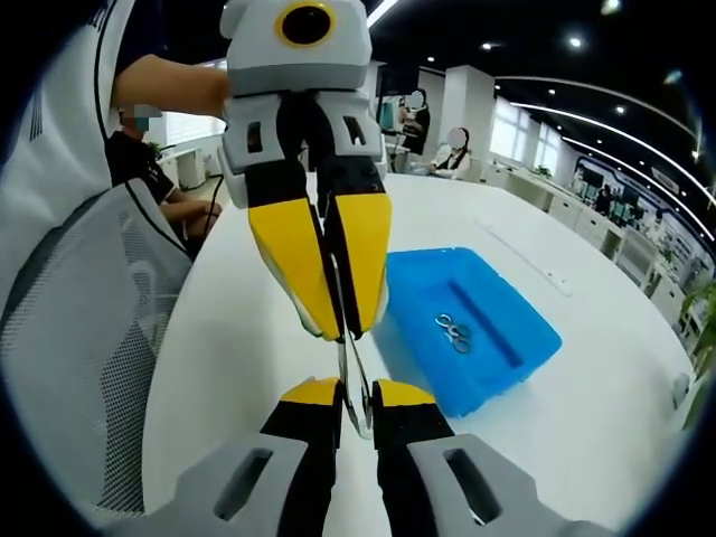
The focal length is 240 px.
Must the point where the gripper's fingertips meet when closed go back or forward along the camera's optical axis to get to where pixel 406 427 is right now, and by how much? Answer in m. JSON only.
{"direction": "back", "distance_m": 0.060}

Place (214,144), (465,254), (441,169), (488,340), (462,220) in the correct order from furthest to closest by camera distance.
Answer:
(214,144)
(441,169)
(462,220)
(465,254)
(488,340)

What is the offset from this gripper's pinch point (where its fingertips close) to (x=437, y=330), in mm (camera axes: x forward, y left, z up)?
(39, -53, 20)

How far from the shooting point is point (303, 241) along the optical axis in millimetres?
73

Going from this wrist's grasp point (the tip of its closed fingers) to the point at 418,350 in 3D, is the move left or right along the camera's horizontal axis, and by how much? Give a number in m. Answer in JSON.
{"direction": "right", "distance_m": 0.046}

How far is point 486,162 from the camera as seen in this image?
2.990 m

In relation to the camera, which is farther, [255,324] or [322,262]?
[255,324]

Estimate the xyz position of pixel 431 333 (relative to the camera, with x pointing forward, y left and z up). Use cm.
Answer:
(17.0, -5.4, -4.5)

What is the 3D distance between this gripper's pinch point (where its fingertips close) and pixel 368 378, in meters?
0.061

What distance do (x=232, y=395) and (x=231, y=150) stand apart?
0.170 metres

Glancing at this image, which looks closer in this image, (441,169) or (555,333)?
(555,333)

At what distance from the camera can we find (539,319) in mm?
176

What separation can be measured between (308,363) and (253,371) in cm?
4.8

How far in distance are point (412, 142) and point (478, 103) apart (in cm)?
256.6

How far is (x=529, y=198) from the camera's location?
97.29 inches

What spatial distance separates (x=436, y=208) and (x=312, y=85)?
1.683 ft

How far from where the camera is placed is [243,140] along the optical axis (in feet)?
0.267

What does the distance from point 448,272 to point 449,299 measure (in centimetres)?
3.5

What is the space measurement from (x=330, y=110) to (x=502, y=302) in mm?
238

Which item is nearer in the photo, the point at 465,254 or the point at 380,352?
the point at 380,352

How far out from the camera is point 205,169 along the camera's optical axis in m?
3.364

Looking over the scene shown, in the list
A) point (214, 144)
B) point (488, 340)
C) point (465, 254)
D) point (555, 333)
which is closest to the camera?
point (555, 333)

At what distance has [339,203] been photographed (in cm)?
8.2

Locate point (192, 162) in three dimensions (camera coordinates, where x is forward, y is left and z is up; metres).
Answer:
(2.836, 2.732, 1.821)

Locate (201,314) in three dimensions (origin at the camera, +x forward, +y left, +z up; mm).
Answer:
(212, 171, -44)

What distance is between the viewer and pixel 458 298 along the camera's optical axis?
27.2cm

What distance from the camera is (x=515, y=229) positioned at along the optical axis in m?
0.518
